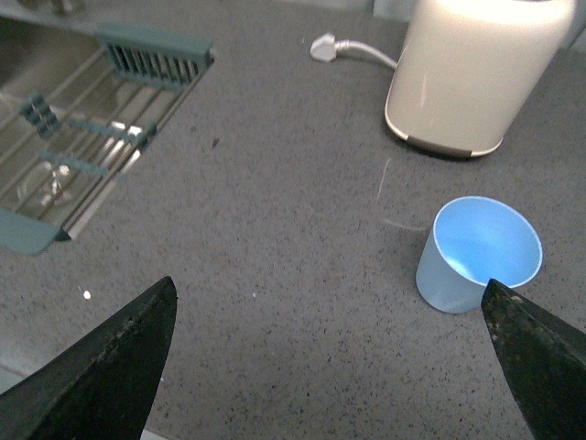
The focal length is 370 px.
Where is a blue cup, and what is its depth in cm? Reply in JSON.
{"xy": [481, 240], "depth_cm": 31.3}
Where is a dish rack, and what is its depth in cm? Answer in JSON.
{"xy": [71, 151], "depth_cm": 49.2}
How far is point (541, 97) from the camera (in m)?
0.489
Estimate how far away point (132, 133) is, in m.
0.512
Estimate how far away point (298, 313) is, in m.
0.323
